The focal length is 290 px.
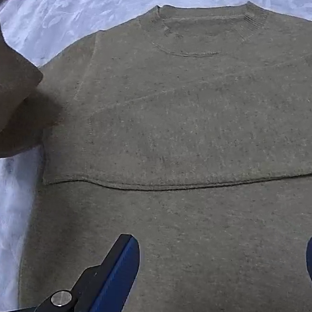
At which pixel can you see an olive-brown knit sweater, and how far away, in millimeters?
[210,135], 315 millimeters

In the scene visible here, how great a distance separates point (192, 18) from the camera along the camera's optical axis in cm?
37.6

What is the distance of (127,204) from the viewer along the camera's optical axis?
0.323 meters

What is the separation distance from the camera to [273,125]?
0.293m

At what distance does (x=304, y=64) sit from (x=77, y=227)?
32.9 centimetres

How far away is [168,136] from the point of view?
1.088ft

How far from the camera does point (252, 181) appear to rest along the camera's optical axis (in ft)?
0.929

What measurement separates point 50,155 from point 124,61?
160mm

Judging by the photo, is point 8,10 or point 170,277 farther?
point 8,10

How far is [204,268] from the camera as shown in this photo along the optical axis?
0.269m

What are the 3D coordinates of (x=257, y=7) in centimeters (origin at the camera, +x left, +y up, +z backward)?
(-12.8, 20.4, -34.1)

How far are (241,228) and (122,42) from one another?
30.2cm

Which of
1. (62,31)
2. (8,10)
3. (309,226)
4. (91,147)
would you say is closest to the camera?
(309,226)

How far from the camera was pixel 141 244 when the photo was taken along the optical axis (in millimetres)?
300

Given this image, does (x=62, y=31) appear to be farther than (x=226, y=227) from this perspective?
Yes

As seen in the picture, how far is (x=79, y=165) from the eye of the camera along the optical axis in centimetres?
36.1

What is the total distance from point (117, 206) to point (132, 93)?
0.144 metres

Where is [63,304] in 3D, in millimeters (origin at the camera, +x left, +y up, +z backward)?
(31, -44, -79)
